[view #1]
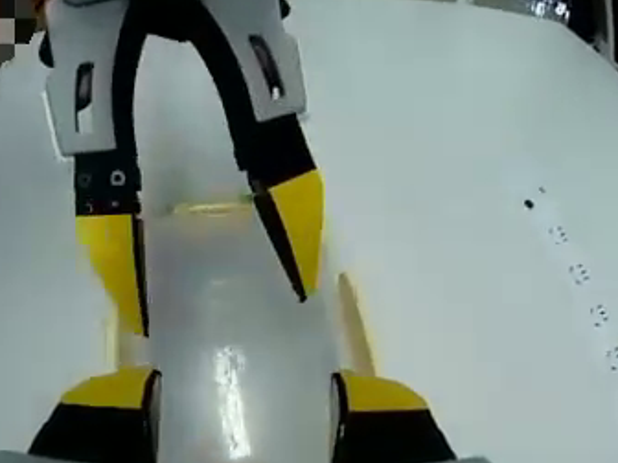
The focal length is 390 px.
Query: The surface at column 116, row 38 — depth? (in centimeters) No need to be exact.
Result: roughly 12 centimeters
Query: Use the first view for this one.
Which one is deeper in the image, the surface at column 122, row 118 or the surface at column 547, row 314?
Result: the surface at column 547, row 314
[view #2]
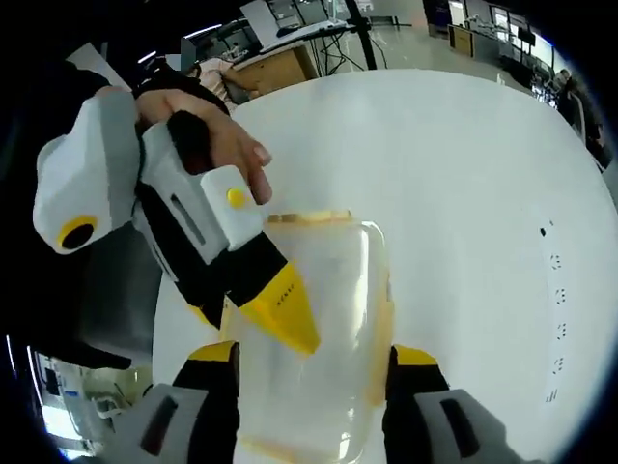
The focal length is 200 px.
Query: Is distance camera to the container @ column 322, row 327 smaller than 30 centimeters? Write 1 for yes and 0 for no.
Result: 1
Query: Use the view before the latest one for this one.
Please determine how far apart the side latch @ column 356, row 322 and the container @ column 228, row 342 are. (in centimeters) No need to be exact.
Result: roughly 8 centimeters
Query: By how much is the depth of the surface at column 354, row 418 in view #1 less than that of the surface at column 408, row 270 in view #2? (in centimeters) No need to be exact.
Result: 9 centimeters
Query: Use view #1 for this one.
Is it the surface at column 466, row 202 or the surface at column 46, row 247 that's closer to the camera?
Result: the surface at column 46, row 247
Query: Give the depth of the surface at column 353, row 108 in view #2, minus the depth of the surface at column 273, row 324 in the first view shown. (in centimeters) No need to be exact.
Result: 6 centimeters
